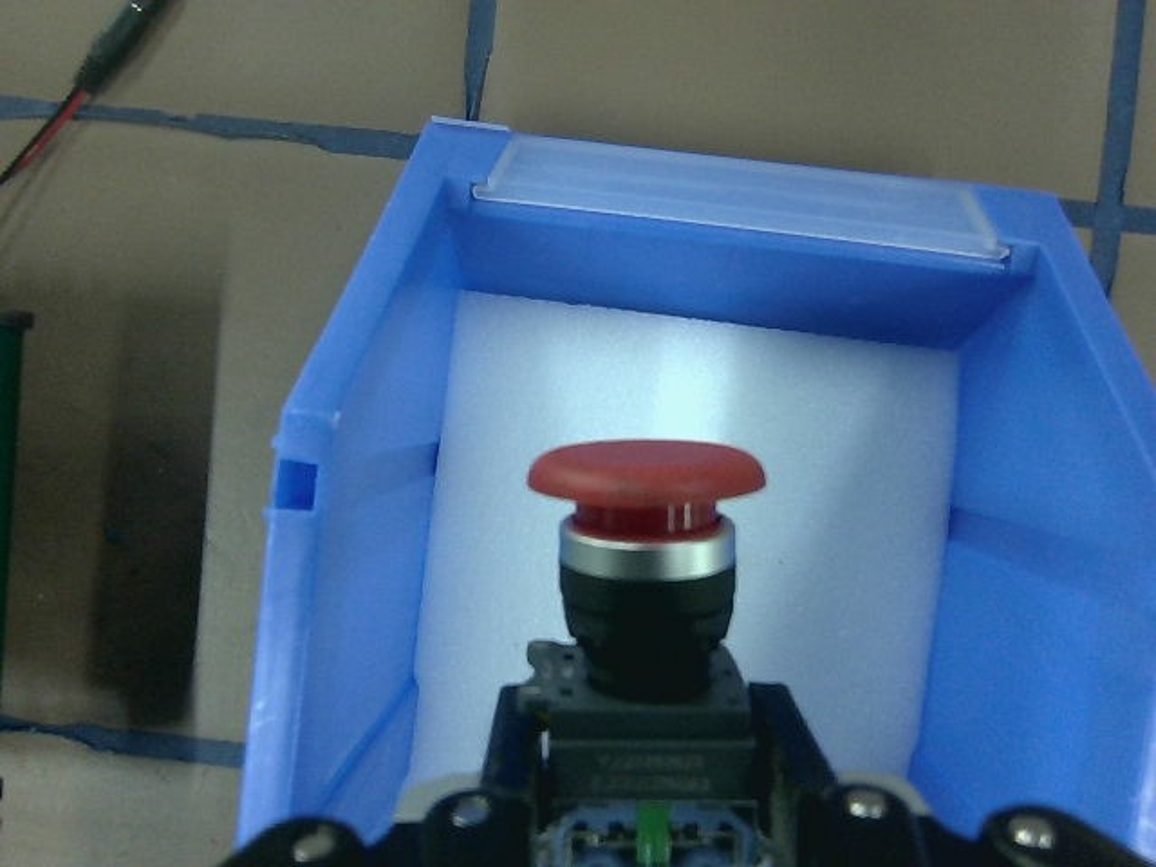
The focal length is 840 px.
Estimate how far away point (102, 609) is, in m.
0.323
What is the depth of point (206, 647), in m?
0.322
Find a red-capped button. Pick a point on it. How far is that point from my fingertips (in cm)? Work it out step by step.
Where the fingertips would meet: at (643, 736), depth ~ 16.0 cm
Red-capped button: at (636, 488), depth ~ 14.1 cm
Ahead = object depth - fingertip depth = 14.1 - 16.0 = -1.9 cm
Right of the fingertips ~ -0.3 cm
Down from the fingertips ~ -4.8 cm
Total distance = sqrt(ahead**2 + right**2 + down**2) = sqrt((-1.9)**2 + (-0.3)**2 + (-4.8)**2) = 5.2 cm
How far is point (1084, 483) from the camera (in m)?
0.208
